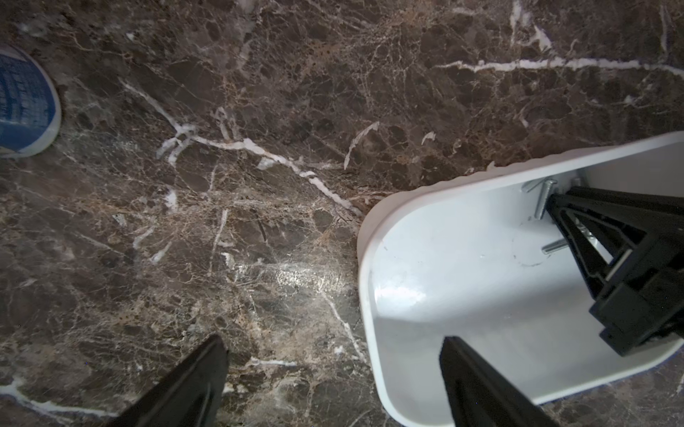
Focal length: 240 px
what is distance of the storage box at (x=444, y=265) to the camera
Measure in cm. -> 21.3
What is the depth value of pixel (x=499, y=342) (cm)? -> 21.3
I want to know how far pixel (x=453, y=227) is from the camera. Measure in cm. -> 20.6
Report the depth value at pixel (x=256, y=369). Measure in cm. -> 21.8
